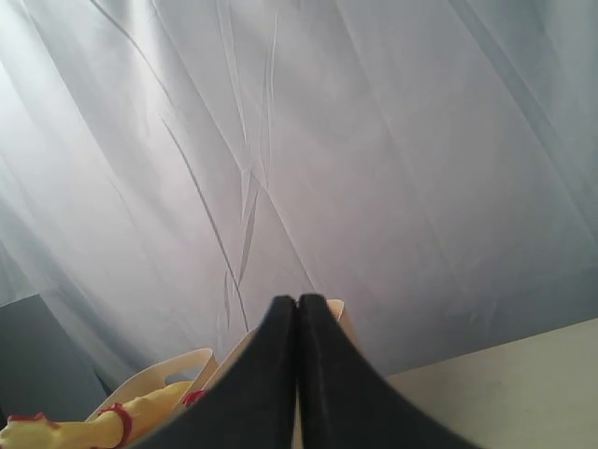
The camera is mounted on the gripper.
- How far does the chicken at column 85, row 431 sit from point column 443, row 333? Use a full sentence.
- The vector from point column 443, row 333 to the chicken at column 85, row 431 has a length of 582 millimeters.
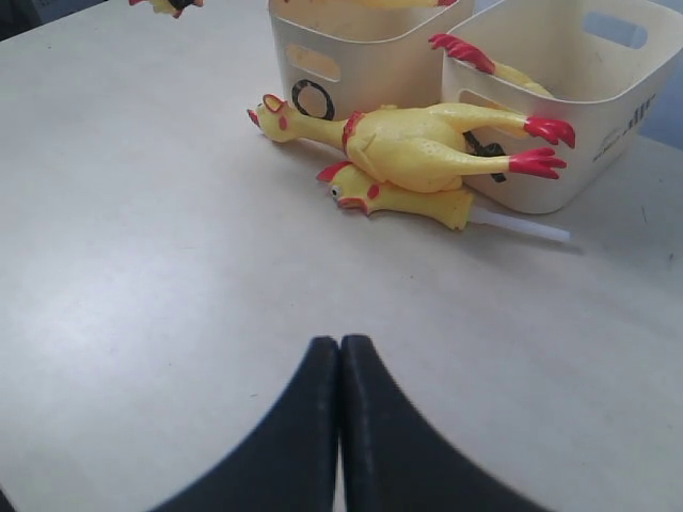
- How far does point column 387, row 414 sit from the chickens at column 427, row 143? Use a full sentence.
- The vector from the chickens at column 427, row 143 to point column 387, row 414 has a length of 420 millimeters.
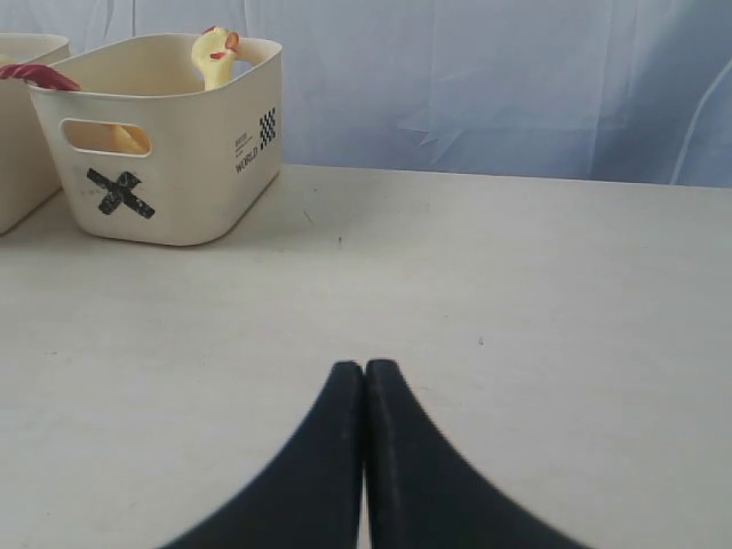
- How far does the chicken at column 214, row 53 sit from point column 691, row 230? Use a full sentence.
- The vector from point column 691, row 230 to the chicken at column 214, row 53 has a length of 521 millimeters.
